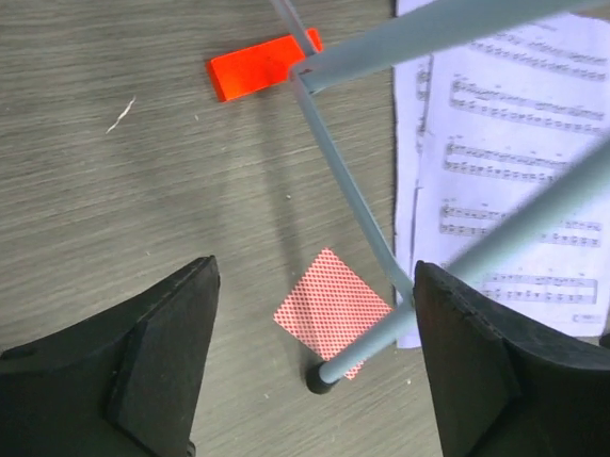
Relative to the gripper, how far over to the left or right is the tripod leg near x=467, y=262? (Unit: cm) right 5.9
Given the gripper's current pointing direction, how far ahead of the fingertips is the tripod leg near x=467, y=262? (Unit: cm) 1.5
